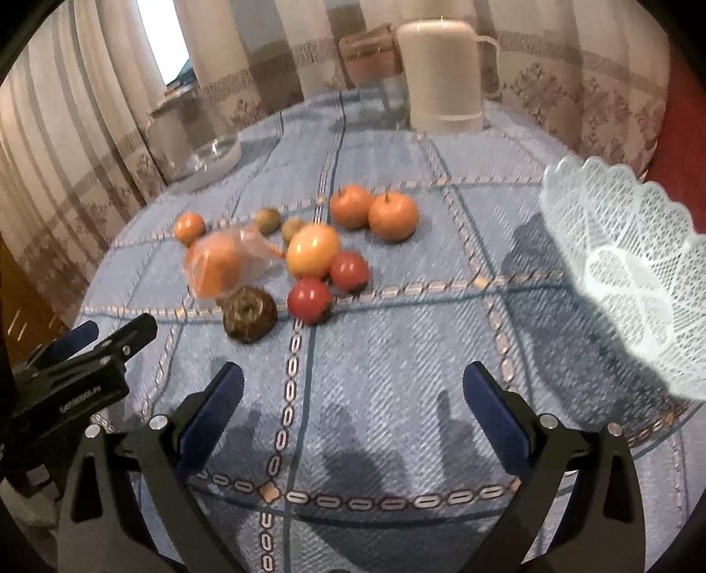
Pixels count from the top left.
**Question:** If I stand where the camera is, which way do I move my hand to go from the red tomato at [310, 300] to the lone small orange at [190, 227], right or left?
**Answer:** left

**Question:** Approaching the red tomato at [310, 300] to sweep it over to the lone small orange at [190, 227]: come at it from the left or right, in camera terms?
**Answer:** right

**Question:** Which statement about distance from the camera is false: the red tomato at [310, 300] is nearer or the lone small orange at [190, 227] is nearer?
**Answer:** the lone small orange is nearer

**Question:** If the image is revealed gradually from the bottom up, which of the dark brown fruit at [249, 313] or the lone small orange at [190, 227] appears first?
**Answer:** the dark brown fruit

